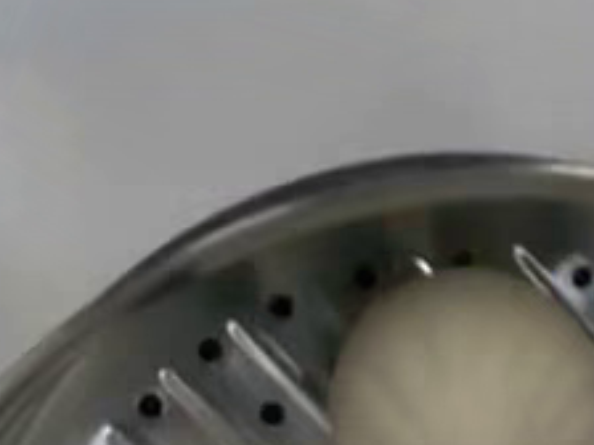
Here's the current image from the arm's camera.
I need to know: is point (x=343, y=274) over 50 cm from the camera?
No
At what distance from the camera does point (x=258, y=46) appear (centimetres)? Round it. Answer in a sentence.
The camera's distance to point (x=258, y=46) comes out to 39 cm.
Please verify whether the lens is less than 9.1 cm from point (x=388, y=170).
No
